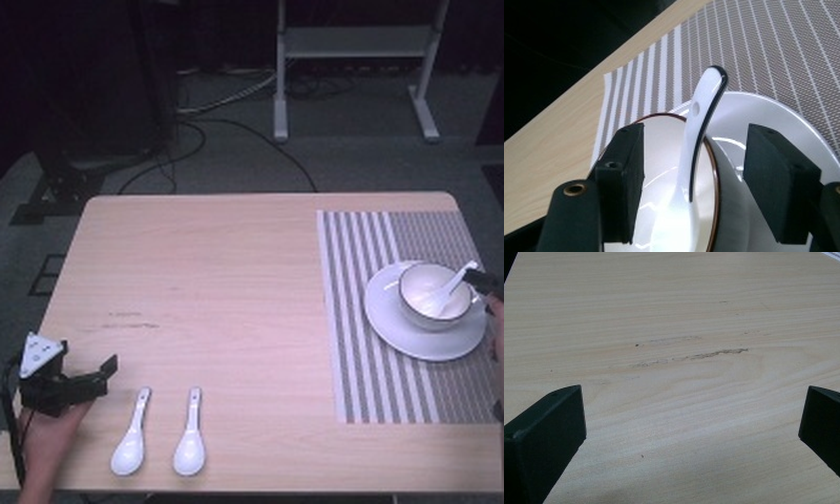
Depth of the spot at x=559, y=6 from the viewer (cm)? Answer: Approx. 136.7 centimetres.
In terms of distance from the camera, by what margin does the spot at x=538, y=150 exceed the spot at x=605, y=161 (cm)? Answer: Approx. 42.1 centimetres.
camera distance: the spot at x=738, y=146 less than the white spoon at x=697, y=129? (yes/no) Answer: No.
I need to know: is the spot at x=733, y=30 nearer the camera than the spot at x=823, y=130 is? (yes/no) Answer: No.
